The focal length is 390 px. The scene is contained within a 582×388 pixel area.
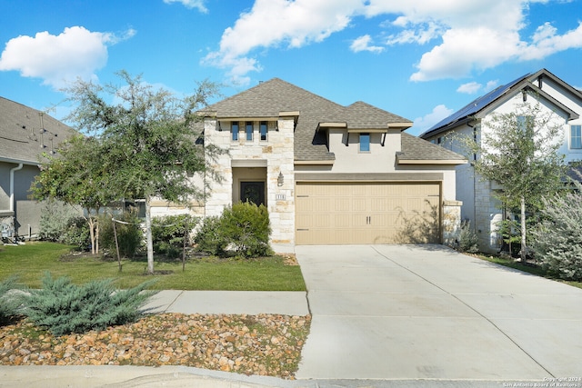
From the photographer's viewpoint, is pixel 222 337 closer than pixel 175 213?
Yes

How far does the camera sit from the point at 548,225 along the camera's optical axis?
9.27 m

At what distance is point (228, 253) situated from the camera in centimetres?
1149

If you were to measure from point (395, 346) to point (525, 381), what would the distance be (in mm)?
1321

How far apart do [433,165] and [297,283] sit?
851cm

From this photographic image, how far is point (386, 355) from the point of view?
4328 millimetres

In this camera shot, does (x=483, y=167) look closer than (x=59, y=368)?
No

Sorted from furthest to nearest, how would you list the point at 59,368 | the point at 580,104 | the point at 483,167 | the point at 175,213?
1. the point at 580,104
2. the point at 175,213
3. the point at 483,167
4. the point at 59,368

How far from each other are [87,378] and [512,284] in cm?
780

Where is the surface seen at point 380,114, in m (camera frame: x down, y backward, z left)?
(-2.94, -14.42, -3.33)

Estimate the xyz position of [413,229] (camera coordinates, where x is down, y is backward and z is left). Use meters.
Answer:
(1.30, -14.20, -4.48)

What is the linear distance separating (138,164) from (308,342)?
17.8ft

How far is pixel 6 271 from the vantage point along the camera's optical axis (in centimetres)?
909

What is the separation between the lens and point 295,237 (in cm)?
1389

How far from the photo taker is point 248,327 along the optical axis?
5.00 metres

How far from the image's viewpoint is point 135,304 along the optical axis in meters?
4.79

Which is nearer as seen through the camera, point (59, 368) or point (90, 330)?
point (59, 368)

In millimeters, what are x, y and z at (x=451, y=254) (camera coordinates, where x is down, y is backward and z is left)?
(1903, -12125, -5014)

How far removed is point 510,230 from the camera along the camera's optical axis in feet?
41.2

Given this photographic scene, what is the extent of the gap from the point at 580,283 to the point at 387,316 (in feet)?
17.7

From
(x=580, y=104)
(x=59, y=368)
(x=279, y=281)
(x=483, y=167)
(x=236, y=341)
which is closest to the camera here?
(x=59, y=368)

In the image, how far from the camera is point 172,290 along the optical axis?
23.3ft

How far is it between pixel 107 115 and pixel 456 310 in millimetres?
7549
